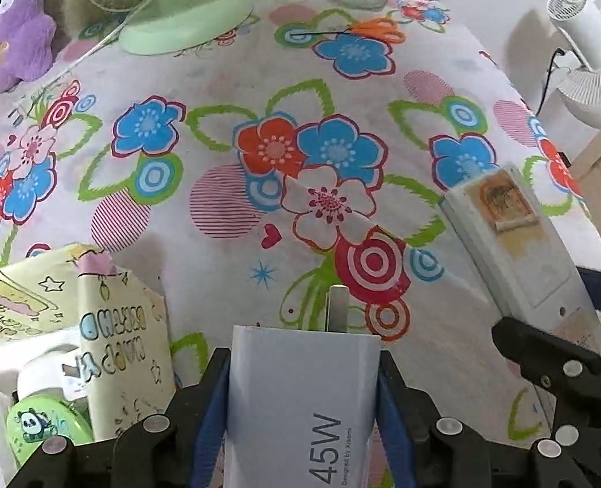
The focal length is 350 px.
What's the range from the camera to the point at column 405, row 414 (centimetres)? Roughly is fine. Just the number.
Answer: 7
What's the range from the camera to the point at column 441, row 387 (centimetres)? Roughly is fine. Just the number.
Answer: 20
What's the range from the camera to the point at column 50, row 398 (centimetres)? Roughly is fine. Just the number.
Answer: 15
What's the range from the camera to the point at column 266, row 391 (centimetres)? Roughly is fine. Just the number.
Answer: 9
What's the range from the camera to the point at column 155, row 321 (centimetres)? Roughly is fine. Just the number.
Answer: 19
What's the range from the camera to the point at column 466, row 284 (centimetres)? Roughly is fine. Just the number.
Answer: 23
